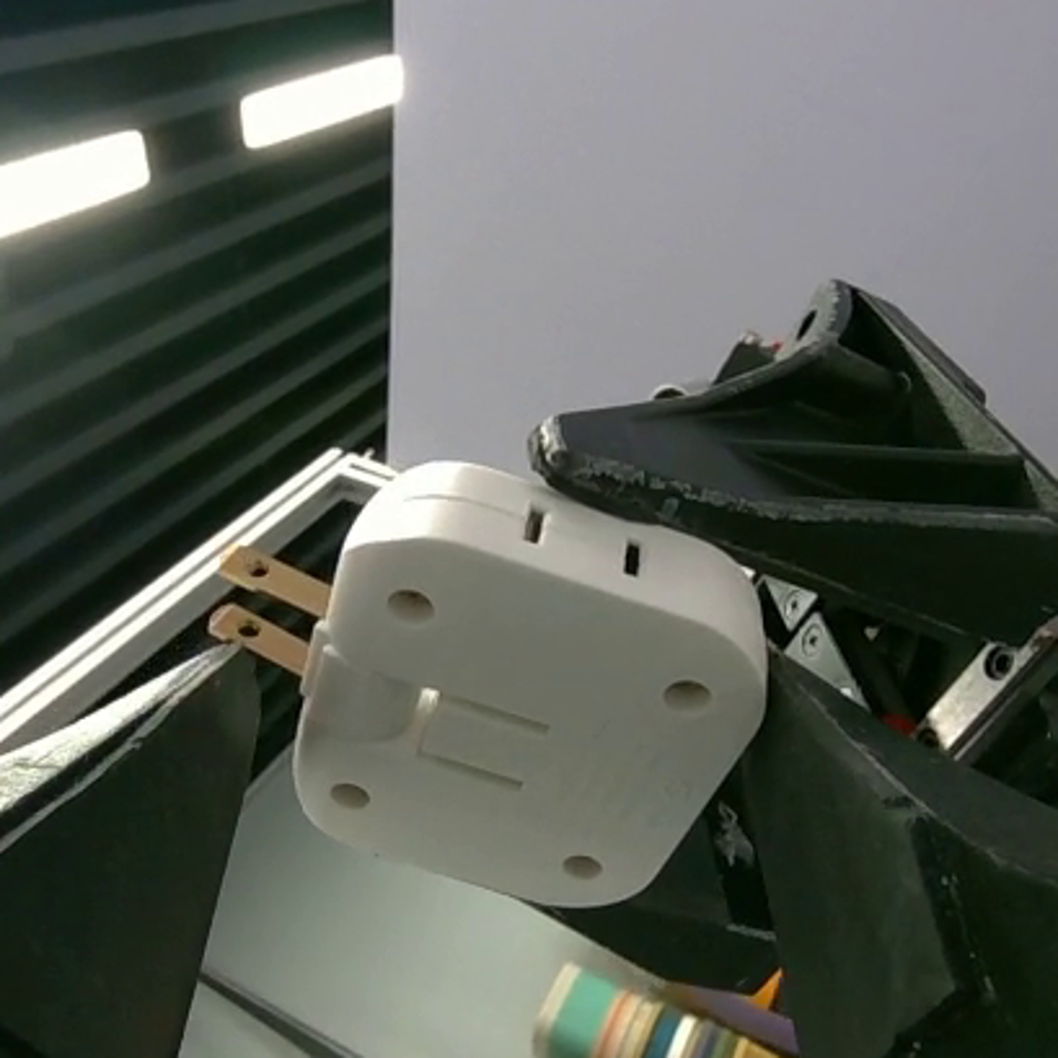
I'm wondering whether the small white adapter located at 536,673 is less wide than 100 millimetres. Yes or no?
Yes

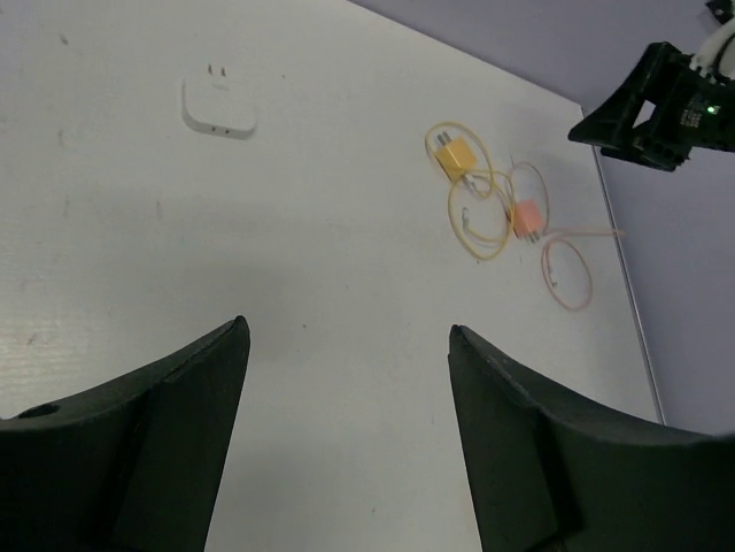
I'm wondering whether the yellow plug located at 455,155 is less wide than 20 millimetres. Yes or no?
No

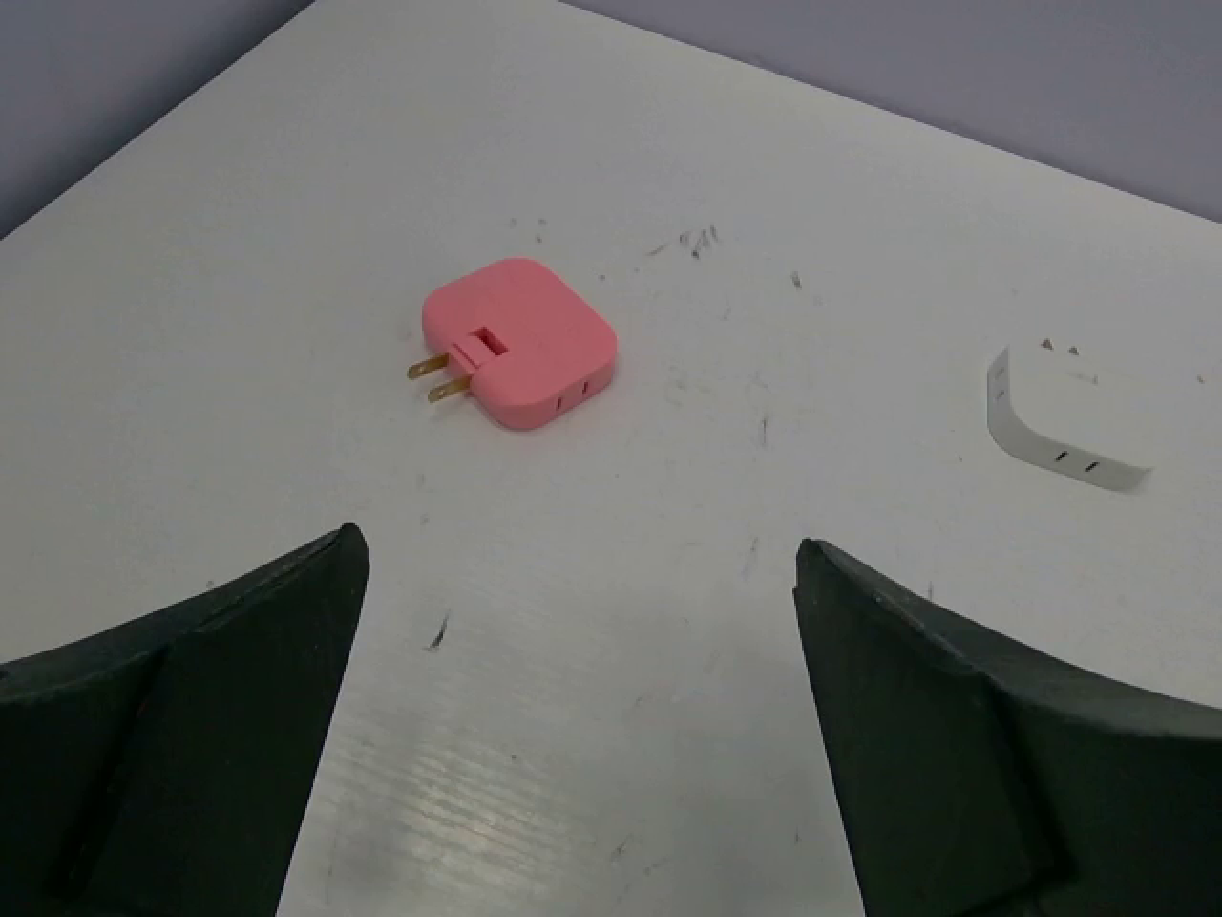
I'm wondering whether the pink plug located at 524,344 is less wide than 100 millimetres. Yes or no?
Yes

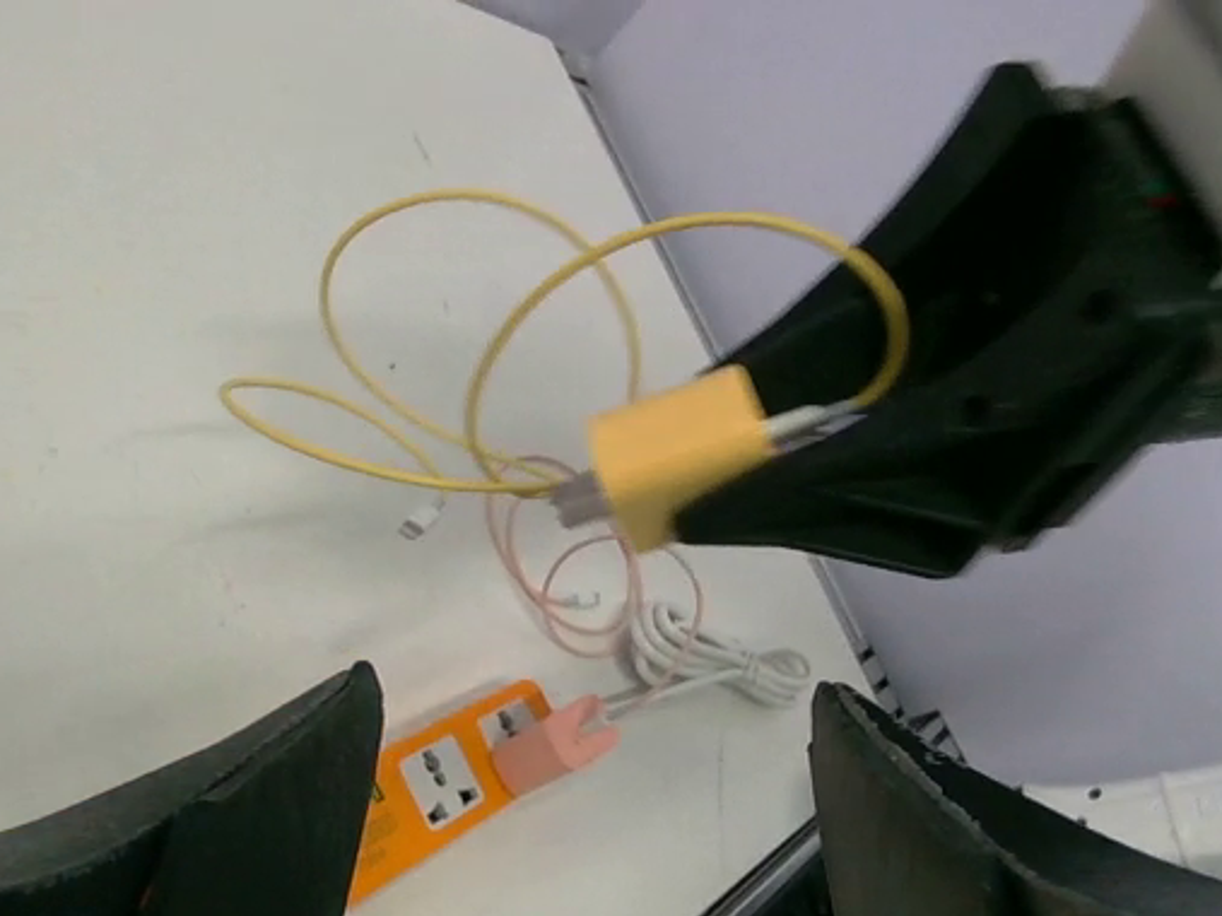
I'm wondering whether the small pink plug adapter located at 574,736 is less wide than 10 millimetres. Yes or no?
No

